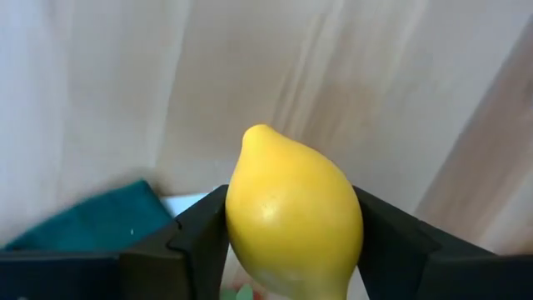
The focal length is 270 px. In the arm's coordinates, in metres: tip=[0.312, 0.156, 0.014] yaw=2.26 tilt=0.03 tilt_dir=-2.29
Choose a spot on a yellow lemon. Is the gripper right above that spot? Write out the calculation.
Yellow lemon: pixel (291, 220)
Spot straight below the gripper: (293, 199)
Offset right in the image ~ -0.004 m
Offset up in the image ~ 0.011 m, ignoring height (the point only appears below the landing spot because of the viewpoint)
Image right, in the arm's axes = (cos(yaw), sin(yaw)) = (cos(2.26), sin(2.26)) = (-0.636, 0.772)
Image up, in the arm's axes = (-sin(yaw), cos(yaw)) = (-0.772, -0.636)
Move = offset right * image right + offset up * image up = -0.004 * (-0.636, 0.772) + 0.011 * (-0.772, -0.636) = (-0.006, -0.010) m
New position = tip + move = (0.312, 0.156) + (-0.006, -0.010) = (0.306, 0.146) m
Length of the move = sqrt((-0.006)**2 + (-0.010)**2) = 0.012 m
Lined up (within 0.02 m)? 0.012 < 0.02, so yes
